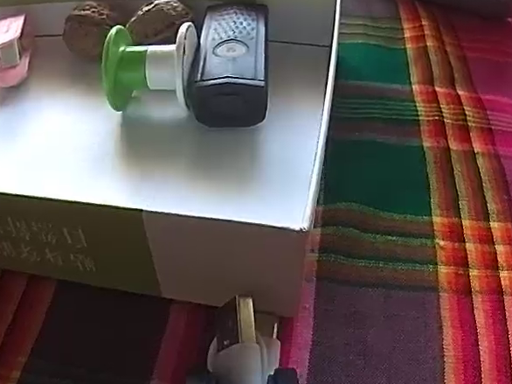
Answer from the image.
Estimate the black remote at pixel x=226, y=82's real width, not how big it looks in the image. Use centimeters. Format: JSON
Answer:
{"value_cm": 2.6}
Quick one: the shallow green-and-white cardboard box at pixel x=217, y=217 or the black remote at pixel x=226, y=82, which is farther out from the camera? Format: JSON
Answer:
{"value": "black remote"}
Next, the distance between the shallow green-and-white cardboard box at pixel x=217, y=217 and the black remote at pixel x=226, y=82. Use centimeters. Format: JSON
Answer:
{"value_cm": 7.5}
